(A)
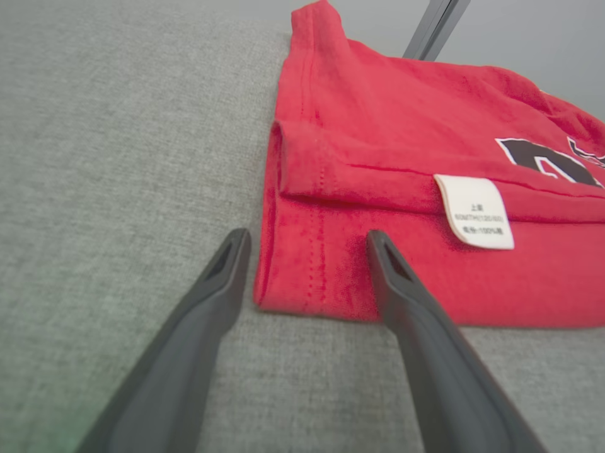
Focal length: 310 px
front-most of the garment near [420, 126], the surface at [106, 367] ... surface at [106, 367]
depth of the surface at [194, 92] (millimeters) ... 147
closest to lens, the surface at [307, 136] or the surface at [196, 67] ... surface at [307, 136]
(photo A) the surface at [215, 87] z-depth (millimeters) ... 154
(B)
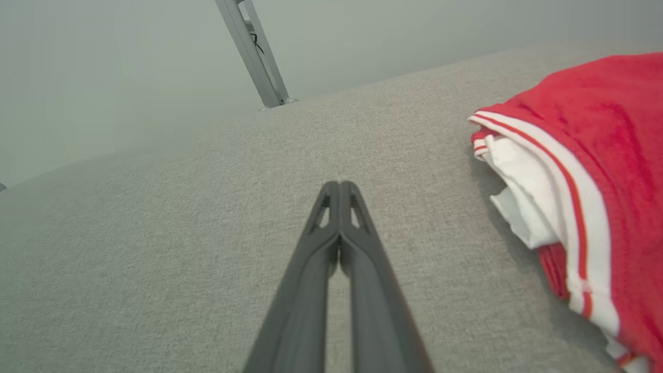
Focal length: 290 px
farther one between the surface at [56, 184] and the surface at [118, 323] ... surface at [56, 184]
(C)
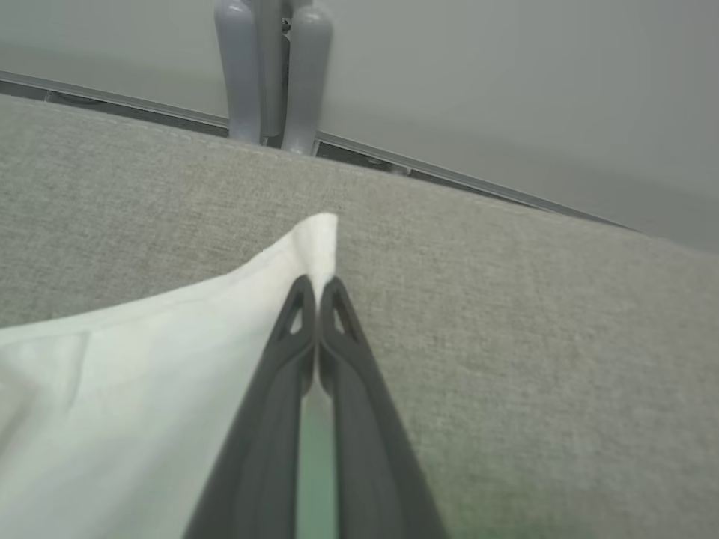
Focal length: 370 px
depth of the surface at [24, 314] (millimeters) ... 99
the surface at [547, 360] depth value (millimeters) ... 137
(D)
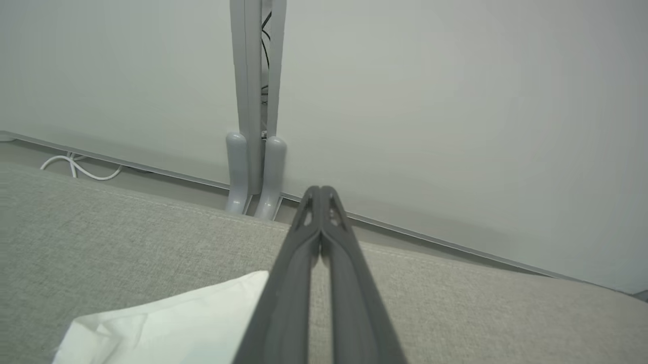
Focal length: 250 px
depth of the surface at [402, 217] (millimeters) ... 537
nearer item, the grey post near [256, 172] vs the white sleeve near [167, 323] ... white sleeve
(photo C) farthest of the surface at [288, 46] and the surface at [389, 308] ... surface at [288, 46]
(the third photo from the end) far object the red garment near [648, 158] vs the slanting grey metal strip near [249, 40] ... slanting grey metal strip
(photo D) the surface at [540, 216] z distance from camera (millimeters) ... 458
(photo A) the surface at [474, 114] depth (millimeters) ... 205
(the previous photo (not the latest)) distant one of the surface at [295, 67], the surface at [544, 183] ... surface at [544, 183]
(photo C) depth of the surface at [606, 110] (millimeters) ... 362
